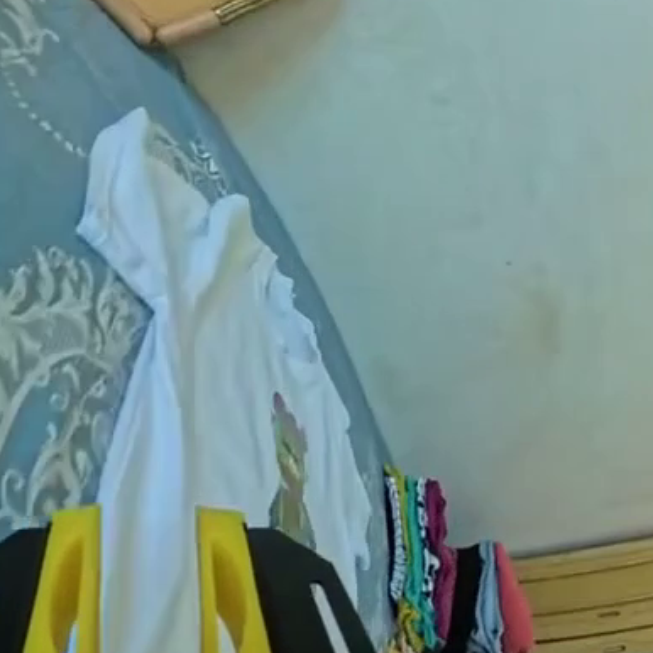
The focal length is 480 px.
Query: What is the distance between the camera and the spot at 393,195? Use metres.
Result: 0.998 m
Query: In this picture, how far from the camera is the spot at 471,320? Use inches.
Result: 46.6 in
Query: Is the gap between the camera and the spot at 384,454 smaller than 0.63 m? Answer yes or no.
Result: no
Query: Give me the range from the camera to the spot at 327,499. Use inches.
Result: 27.6 in
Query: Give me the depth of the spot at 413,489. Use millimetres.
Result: 1224 mm
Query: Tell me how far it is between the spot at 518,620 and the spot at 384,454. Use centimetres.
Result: 68.9 cm
